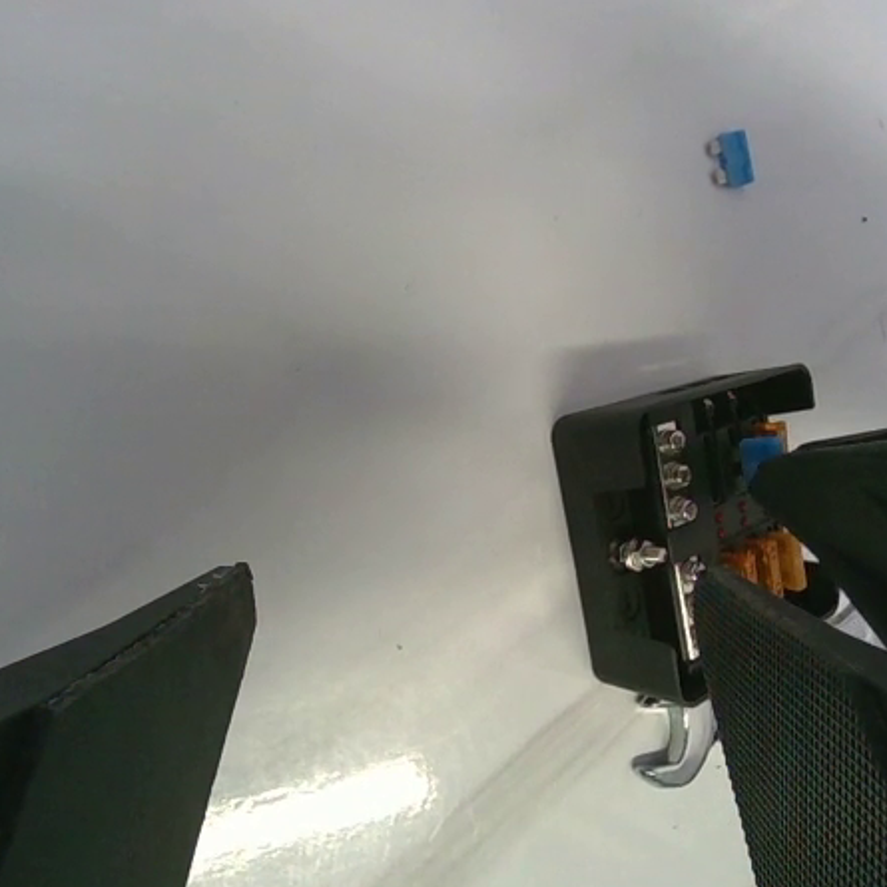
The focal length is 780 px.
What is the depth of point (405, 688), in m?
0.20
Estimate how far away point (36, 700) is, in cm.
8.3
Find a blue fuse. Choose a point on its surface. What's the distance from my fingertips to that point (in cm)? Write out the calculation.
Where the fingertips would meet: pixel (439, 575), depth ≈ 15.0 cm
Blue fuse: pixel (732, 150), depth ≈ 27.6 cm
Forward = object depth - fingertip depth = 27.6 - 15.0 = 12.6 cm
Right of the fingertips ≈ 9.9 cm
Down from the fingertips ≈ -13.6 cm
Total distance = √(forward² + right² + down²) = √(12.6² + 9.9² + (-13.6)²) = 21.0 cm
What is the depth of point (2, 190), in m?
0.15
